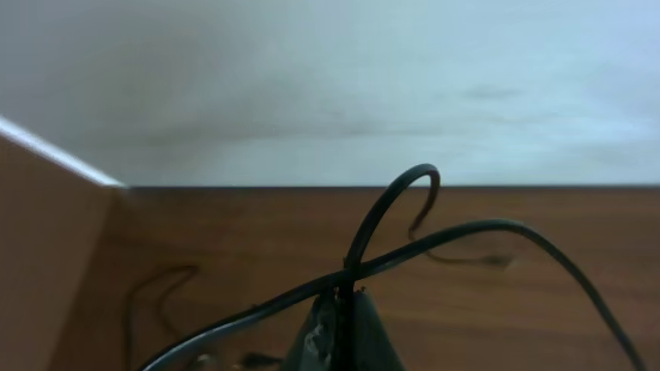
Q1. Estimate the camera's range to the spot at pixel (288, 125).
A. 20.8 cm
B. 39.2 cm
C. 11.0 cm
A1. B. 39.2 cm

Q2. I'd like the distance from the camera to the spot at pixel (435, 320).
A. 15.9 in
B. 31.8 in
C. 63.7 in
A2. A. 15.9 in

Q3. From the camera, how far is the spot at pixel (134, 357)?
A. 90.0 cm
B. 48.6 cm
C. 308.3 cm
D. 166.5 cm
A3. B. 48.6 cm

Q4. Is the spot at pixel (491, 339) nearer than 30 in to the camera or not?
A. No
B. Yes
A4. B. Yes

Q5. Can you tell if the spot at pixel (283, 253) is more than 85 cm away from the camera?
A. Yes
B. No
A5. B. No

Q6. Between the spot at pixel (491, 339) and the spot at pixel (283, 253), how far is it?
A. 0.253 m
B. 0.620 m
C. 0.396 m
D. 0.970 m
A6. A. 0.253 m

